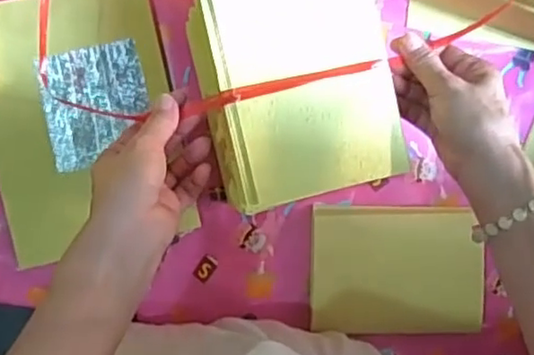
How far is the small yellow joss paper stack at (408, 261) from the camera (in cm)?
58.7
